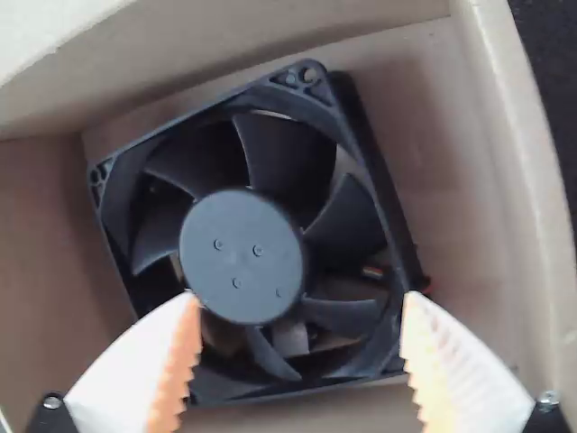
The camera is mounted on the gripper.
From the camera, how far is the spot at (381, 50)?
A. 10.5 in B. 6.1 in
B
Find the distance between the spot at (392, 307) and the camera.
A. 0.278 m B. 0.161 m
B
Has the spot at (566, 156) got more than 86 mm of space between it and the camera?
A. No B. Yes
B
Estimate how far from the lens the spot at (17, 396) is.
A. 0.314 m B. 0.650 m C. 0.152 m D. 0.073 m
C
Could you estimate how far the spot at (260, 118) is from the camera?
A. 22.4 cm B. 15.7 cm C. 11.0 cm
B
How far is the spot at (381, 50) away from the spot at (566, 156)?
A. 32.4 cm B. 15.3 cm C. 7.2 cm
C
